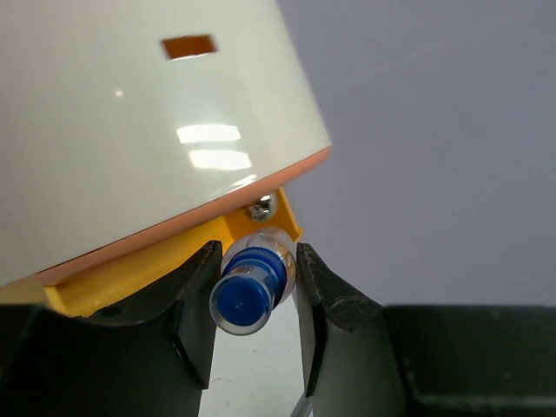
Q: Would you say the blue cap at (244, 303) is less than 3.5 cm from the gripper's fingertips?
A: No.
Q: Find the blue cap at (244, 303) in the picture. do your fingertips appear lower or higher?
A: Higher.
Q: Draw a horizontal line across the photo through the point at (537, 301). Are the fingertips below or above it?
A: Above.
